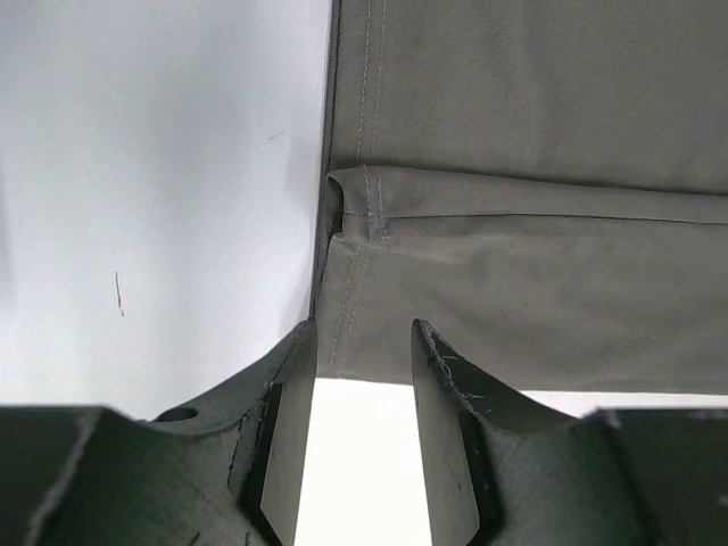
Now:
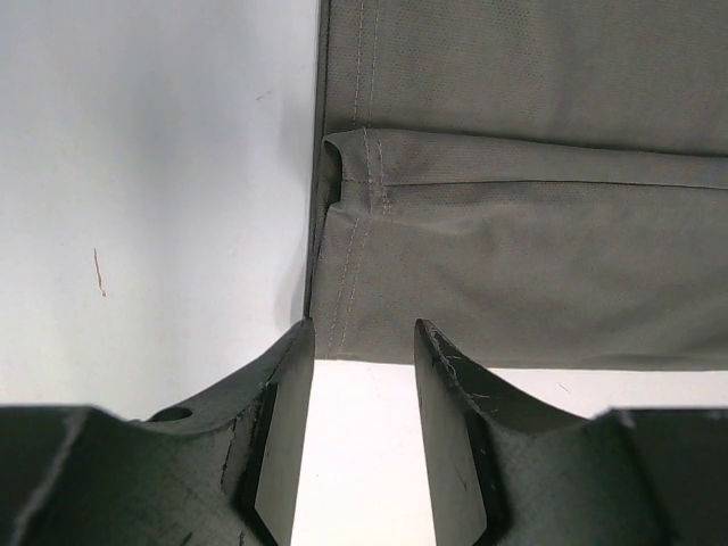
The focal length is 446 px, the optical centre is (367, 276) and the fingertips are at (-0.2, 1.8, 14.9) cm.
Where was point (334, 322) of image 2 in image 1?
[336, 343]
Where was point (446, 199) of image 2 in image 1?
[440, 231]
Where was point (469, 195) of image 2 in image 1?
[461, 227]
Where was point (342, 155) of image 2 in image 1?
[344, 190]
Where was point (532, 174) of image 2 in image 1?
[521, 208]
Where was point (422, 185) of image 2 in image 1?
[418, 218]
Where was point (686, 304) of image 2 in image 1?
[673, 330]
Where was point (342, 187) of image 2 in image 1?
[344, 219]
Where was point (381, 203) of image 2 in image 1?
[379, 234]
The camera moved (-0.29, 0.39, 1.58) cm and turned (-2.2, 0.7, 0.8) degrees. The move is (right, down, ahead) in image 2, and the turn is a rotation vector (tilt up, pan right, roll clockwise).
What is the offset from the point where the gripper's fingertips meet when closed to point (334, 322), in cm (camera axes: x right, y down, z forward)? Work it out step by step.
Match in image 1: (336, 343)
Lens distortion: small
Corrected for the turn = (336, 343) rotated by (2.2, -0.7, -0.8) degrees = (332, 326)
Disparity in y = 326 - 322 = 4 px, too small to triangulate
Estimated depth: about 22.8 cm
Right of the camera = (x - centre x) * depth / focal length = (334 - 367) * 22.8 / 446 = -1.7 cm
Down from the camera = (y - centre y) * depth / focal length = (322 - 276) * 22.8 / 446 = 2.4 cm
Offset = (right, down, depth) - fingertips = (-1.7, 2.4, 22.8) - (-0.2, 1.8, 14.9) = (-1.5, 0.6, 7.9) cm
Would closing now pinch that exact spot? no
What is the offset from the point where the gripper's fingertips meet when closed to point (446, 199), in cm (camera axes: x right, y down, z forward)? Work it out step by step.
Match in image 1: (440, 231)
Lens distortion: small
Corrected for the turn = (440, 231) rotated by (2.2, -0.7, -0.8) degrees = (434, 213)
Disparity in y = 213 - 199 = 14 px
Pixels from centre = 213 - 276 = -63 px
Depth = (focal length * move down - pixels from centre * move ahead) / disparity = (446 * 0.39 - (-63) * 1.58) / 14 = (173.94 - (-99.54)) / 14 = 273.48 / 14 = 19.5 cm
Right of the camera = (x - centre x) * depth / focal length = (446 - 367) * 19.5 / 446 = 3.5 cm
Down from the camera = (y - centre y) * depth / focal length = (199 - 276) * 19.5 / 446 = -3.4 cm
Offset = (right, down, depth) - fingertips = (3.5, -3.4, 19.5) - (-0.2, 1.8, 14.9) = (3.7, -5.2, 4.6) cm
Would closing now pinch that exact spot? no
